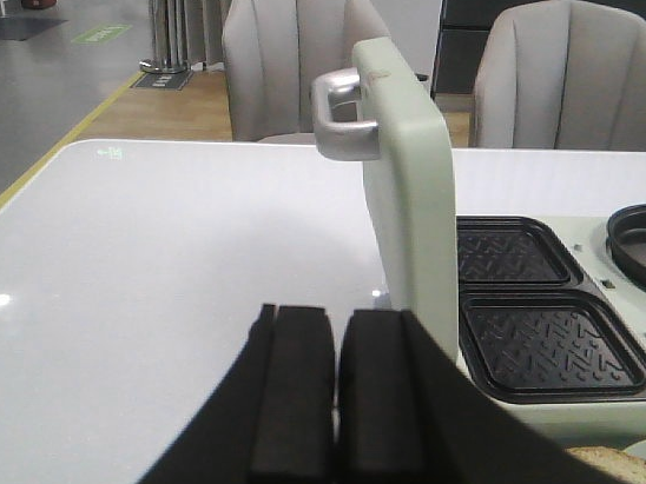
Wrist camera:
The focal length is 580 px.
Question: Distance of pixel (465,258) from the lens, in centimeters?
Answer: 53.1 cm.

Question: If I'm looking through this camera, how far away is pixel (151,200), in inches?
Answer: 28.5 in.

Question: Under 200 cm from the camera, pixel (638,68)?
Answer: Yes.

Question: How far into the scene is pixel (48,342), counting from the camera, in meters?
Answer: 0.505 m.

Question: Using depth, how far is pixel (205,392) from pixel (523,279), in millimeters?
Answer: 279 mm.

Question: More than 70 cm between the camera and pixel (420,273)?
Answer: No.

